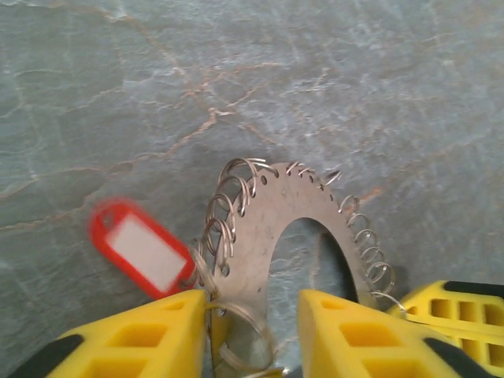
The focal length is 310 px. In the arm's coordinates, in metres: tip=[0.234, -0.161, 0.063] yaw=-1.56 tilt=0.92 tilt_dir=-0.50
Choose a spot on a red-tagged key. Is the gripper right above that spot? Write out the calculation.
Red-tagged key: at (142, 250)
Going straight down, the gripper lands at: (233, 303)
Gap right in the image ≈ -0.025 m
Gap up in the image ≈ 0.019 m
Image right, in the arm's axes = (cos(yaw), sin(yaw)) = (cos(-1.56), sin(-1.56)) = (0.011, -1.000)
Image up, in the arm's axes = (-sin(yaw), cos(yaw)) = (1.000, 0.011)
Move = gap right * image right + gap up * image up = -0.025 * (0.011, -1.000) + 0.019 * (1.000, 0.011) = (0.019, 0.025) m
New position = tip + move = (0.234, -0.161) + (0.019, 0.025) = (0.253, -0.136) m
Length of the move = sqrt(0.019^2 + 0.025^2) = 0.031 m
Lined up (within 0.02 m)? 0.031 >= 0.02, so no
